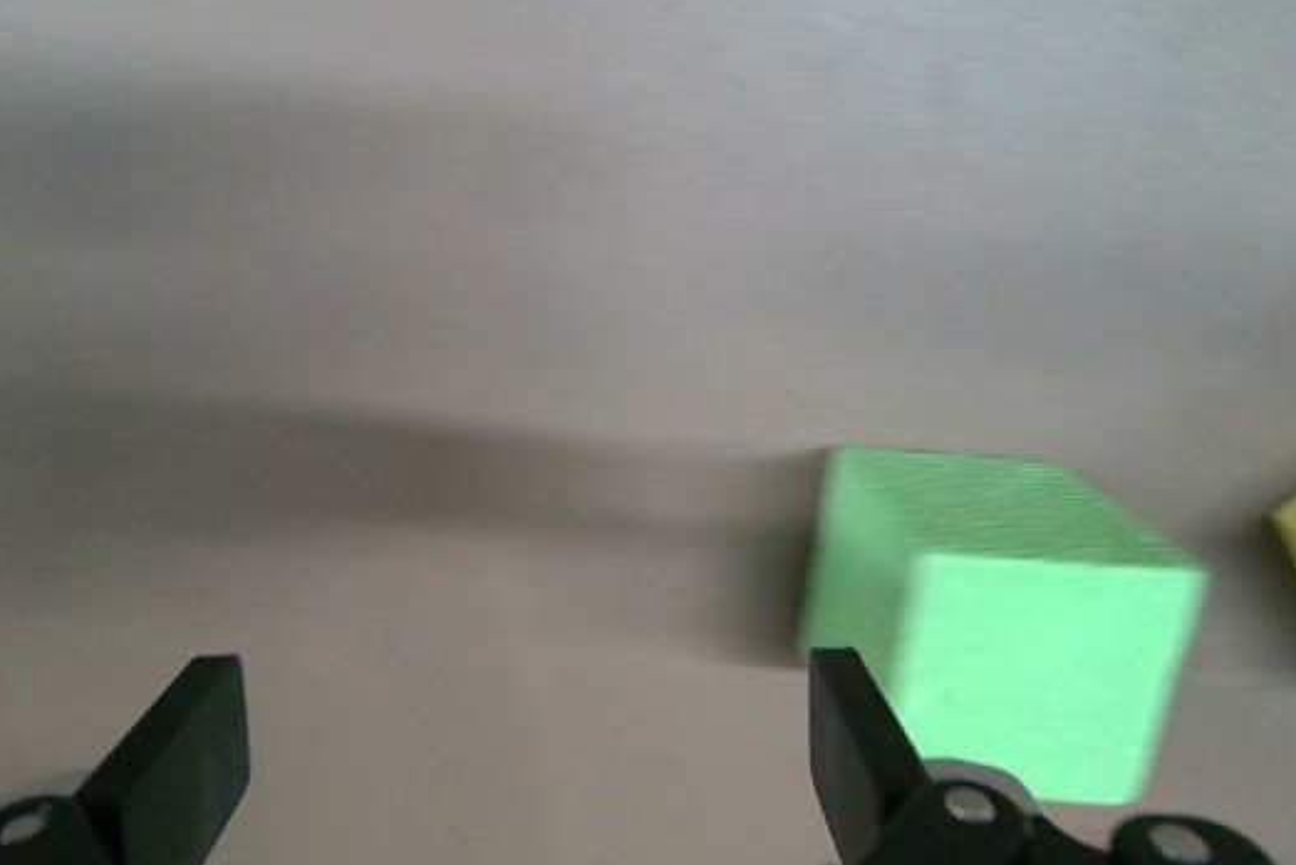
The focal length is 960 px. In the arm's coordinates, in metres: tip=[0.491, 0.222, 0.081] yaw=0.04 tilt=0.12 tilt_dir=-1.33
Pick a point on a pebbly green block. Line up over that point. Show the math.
Pebbly green block: at (1019, 613)
Going straight down, the gripper lands at: (539, 467)
Offset right in the image ≈ 0.101 m
Offset up in the image ≈ -0.011 m
Image right, in the arm's axes = (cos(yaw), sin(yaw)) = (cos(0.04), sin(0.04)) = (0.999, 0.040)
Image up, in the arm's axes = (-sin(yaw), cos(yaw)) = (-0.040, 0.999)
Move = offset right × image right + offset up × image up = 0.101 × (0.999, 0.040) + (-0.011) × (-0.040, 0.999) = (0.101, -0.007) m
Goal = tip + move = (0.491, 0.222) + (0.101, -0.007) = (0.592, 0.215) m
Distance to move = √(0.101² + (-0.007)²) = 0.101 m
Lined up already (within 0.02 m)? 0.101 ≥ 0.02, so no
